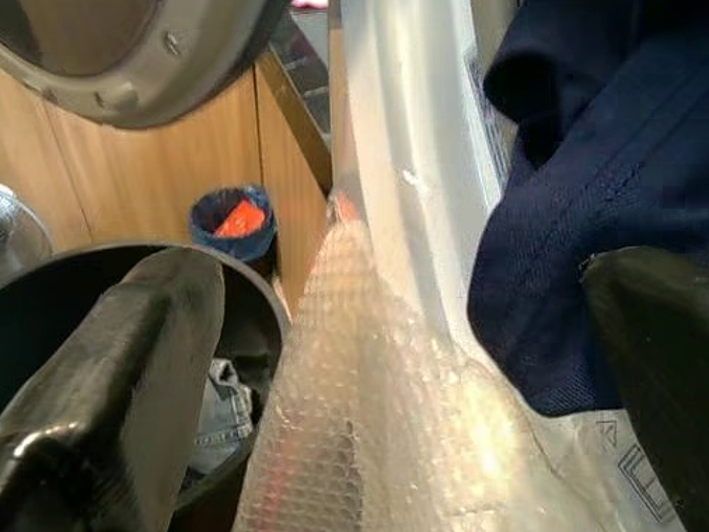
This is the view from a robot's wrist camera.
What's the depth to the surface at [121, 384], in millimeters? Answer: I'd estimate 59 millimeters.
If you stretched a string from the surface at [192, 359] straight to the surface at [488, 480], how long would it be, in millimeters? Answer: The distance is about 133 millimeters.
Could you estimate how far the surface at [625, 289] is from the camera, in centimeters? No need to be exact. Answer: 9 centimeters.
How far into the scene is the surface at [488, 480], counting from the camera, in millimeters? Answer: Maybe 181 millimeters.
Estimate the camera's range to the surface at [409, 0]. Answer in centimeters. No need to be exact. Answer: About 20 centimeters.
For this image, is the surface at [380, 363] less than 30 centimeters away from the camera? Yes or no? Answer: yes
